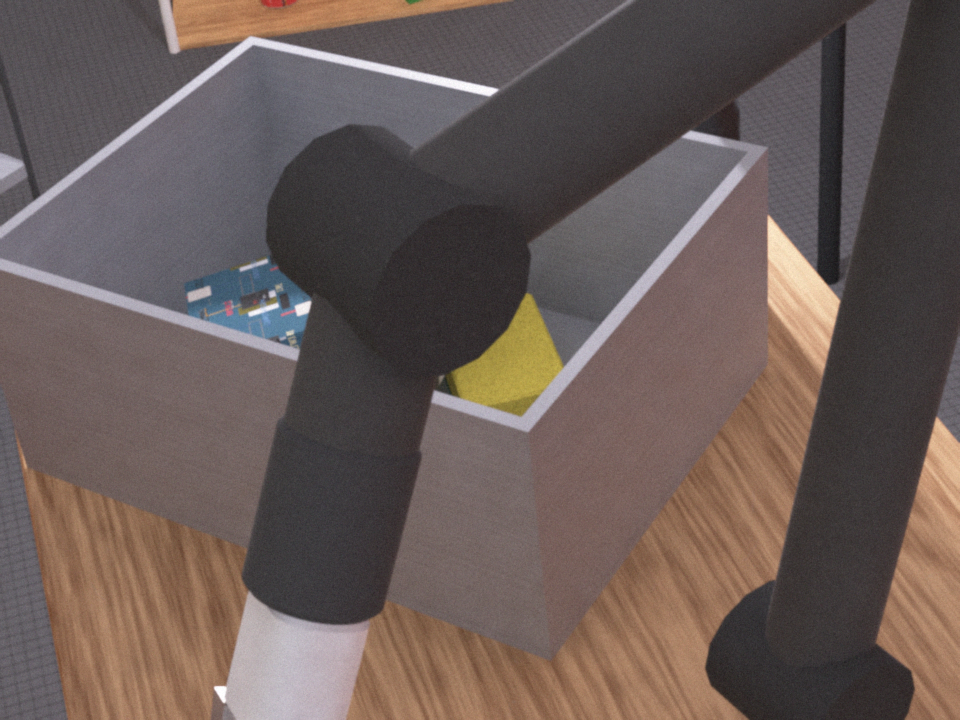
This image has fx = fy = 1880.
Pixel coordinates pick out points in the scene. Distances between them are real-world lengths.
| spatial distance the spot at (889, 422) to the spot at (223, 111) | 67 cm |
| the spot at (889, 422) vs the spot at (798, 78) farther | the spot at (798, 78) |
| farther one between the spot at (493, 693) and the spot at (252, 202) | the spot at (252, 202) |
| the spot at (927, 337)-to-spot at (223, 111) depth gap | 55 cm |
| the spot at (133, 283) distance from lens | 129 cm |
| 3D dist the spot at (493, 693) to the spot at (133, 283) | 41 cm |
